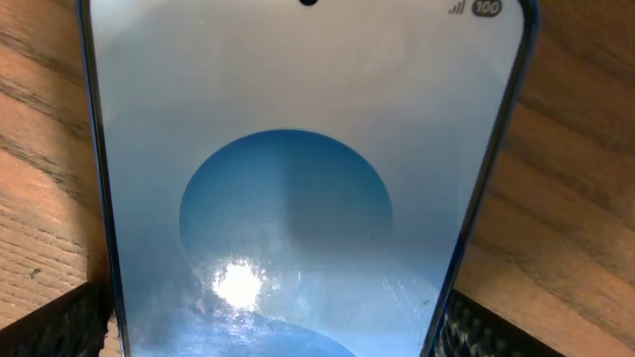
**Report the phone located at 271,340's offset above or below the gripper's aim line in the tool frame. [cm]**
down 0.3 centimeters

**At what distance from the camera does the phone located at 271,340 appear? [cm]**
8.9 centimeters

